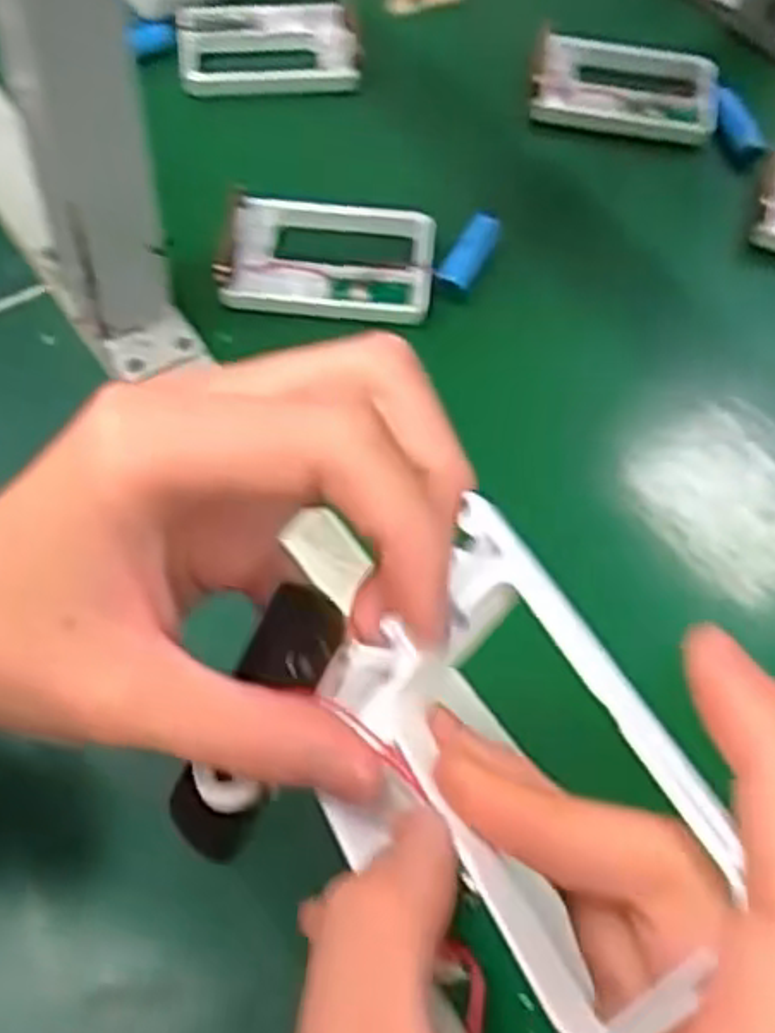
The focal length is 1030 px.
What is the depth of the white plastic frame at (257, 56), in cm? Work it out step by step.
Edges: (178, 53), (361, 48)
Actual size ≈ 10.4 cm
Apparent size = √((361 - 178)² + (53 - 48)²) = 183 px
Distance = focal length · actual size / apparent size = 1030 · 10.4 / 183 = 58.5 cm
